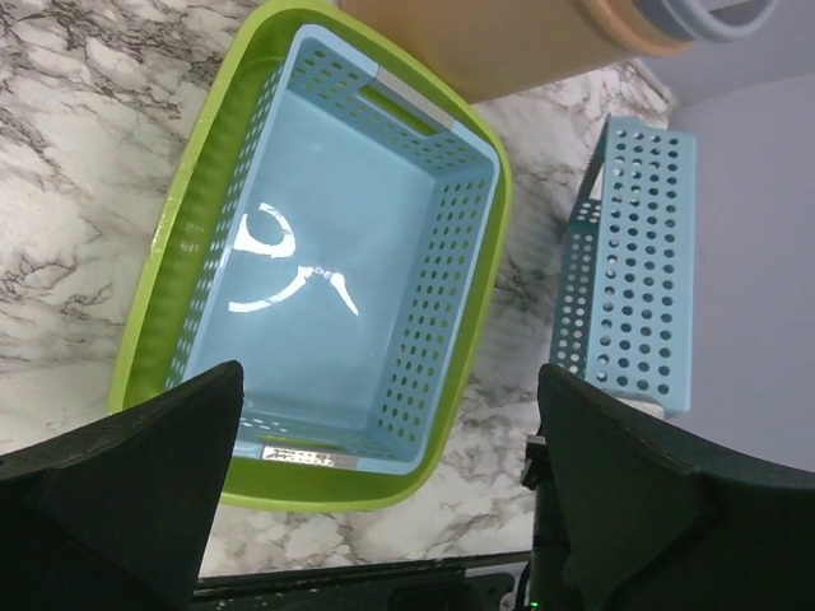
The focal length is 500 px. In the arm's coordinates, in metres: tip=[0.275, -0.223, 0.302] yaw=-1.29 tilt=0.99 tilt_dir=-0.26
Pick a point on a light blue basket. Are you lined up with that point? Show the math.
Light blue basket: pixel (333, 287)
Spot straight below the gripper: (192, 321)
Gap right in the image ≈ 0.144 m
Gap up in the image ≈ 0.018 m
Image right, in the arm's axes = (cos(yaw), sin(yaw)) = (cos(-1.29), sin(-1.29)) = (0.277, -0.961)
Image up, in the arm's axes = (-sin(yaw), cos(yaw)) = (0.961, 0.277)
Move = gap right · image right + gap up · image up = 0.144 · (0.277, -0.961) + 0.018 · (0.961, 0.277) = (0.057, -0.133) m
New position = tip + move = (0.275, -0.223) + (0.057, -0.133) = (0.332, -0.356) m
Length of the move = √(0.057² + (-0.133)²) = 0.145 m
Lined up (within 0.02 m)? 0.145 ≥ 0.02, so no
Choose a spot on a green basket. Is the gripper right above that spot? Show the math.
Green basket: pixel (259, 484)
Spot straight below the gripper: (192, 321)
Gap right in the image ≈ 0.044 m
Gap up in the image ≈ -0.122 m
Image right, in the arm's axes = (cos(yaw), sin(yaw)) = (cos(-1.29), sin(-1.29)) = (0.277, -0.961)
Image up, in the arm's axes = (-sin(yaw), cos(yaw)) = (0.961, 0.277)
Move = gap right · image right + gap up · image up = 0.044 · (0.277, -0.961) + (-0.122) · (0.961, 0.277) = (-0.105, -0.076) m
New position = tip + move = (0.275, -0.223) + (-0.105, -0.076) = (0.170, -0.299) m
Length of the move = √((-0.105)² + (-0.076)²) = 0.130 m
Lined up (within 0.02 m)? 0.130 ≥ 0.02, so no
